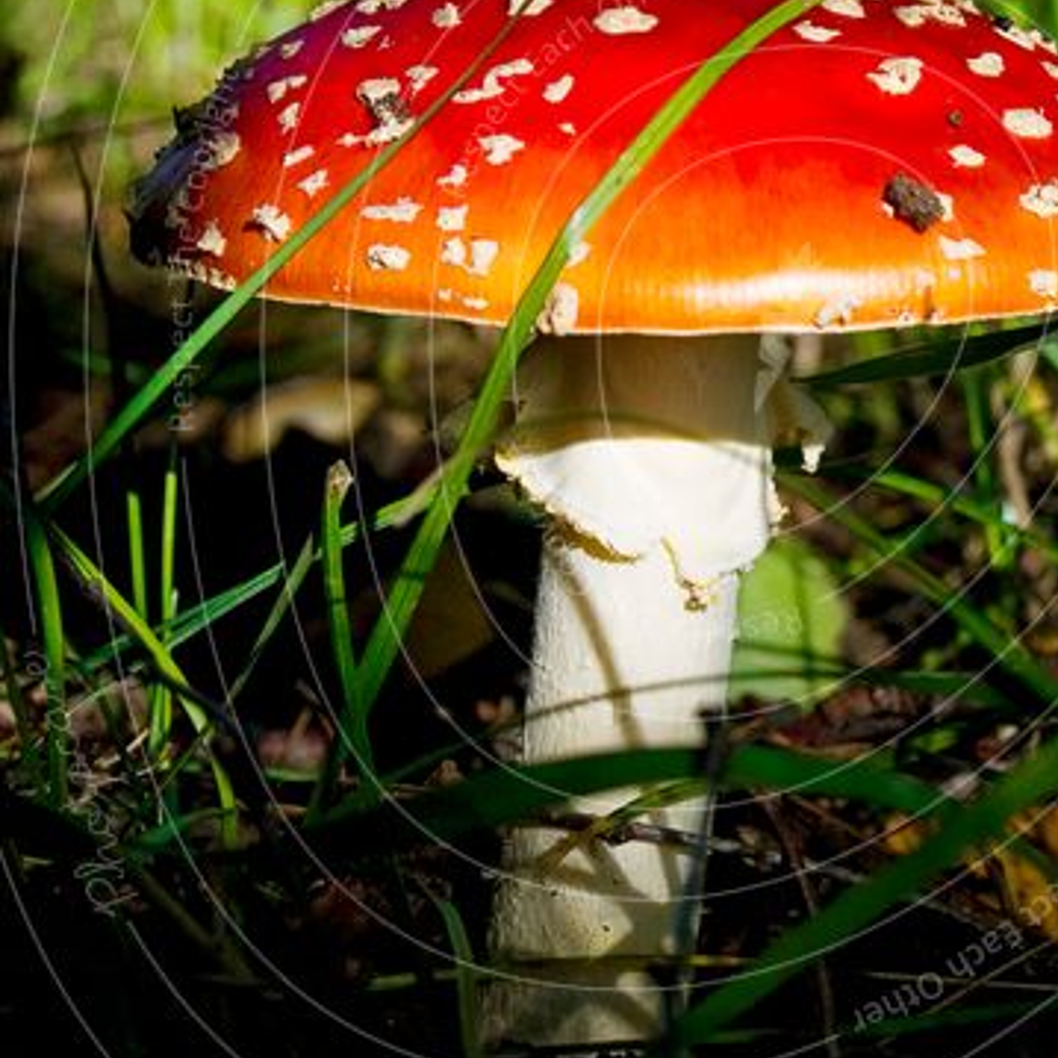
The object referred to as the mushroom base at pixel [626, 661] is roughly 9.3 centimeters long.
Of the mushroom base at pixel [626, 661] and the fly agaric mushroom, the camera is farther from the mushroom base.
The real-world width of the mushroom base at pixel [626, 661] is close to 2.5 centimeters.
